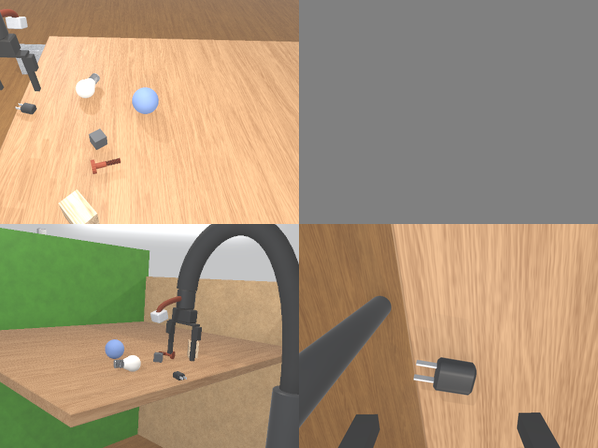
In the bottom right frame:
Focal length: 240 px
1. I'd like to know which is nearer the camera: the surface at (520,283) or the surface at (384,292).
the surface at (520,283)
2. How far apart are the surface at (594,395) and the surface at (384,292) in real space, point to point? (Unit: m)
~0.901 m
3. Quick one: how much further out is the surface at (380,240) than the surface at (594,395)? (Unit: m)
~0.706 m
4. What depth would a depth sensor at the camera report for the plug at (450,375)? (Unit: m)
~0.172 m
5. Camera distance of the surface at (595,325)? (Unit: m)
~0.183 m
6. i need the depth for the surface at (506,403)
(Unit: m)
~0.205 m
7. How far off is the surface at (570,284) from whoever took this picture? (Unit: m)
~0.171 m
